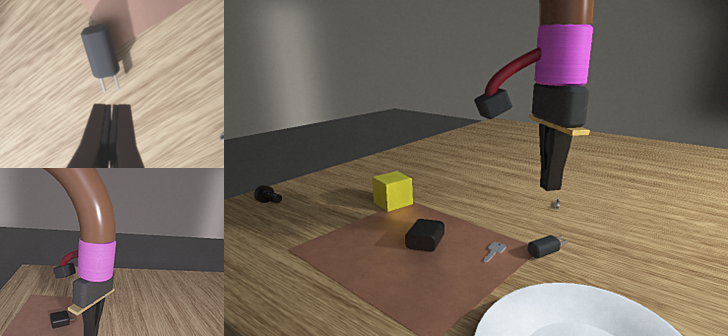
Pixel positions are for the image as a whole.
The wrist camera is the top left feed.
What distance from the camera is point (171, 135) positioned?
243 millimetres

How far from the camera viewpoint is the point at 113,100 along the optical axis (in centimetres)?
22.7

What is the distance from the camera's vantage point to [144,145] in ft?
0.823

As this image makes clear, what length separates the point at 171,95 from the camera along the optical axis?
0.220 metres

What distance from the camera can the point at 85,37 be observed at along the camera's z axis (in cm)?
17.8

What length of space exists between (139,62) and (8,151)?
0.586ft

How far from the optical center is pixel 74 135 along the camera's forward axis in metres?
0.251

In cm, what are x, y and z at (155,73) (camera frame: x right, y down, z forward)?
(4.0, -1.0, 21.0)

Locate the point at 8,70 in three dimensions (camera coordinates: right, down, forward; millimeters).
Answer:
(-96, -13, 219)

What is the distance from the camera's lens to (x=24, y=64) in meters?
0.215

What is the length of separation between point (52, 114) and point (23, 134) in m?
0.044

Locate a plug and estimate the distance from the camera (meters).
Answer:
(101, 52), 0.182 meters

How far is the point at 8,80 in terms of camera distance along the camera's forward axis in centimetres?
22.4
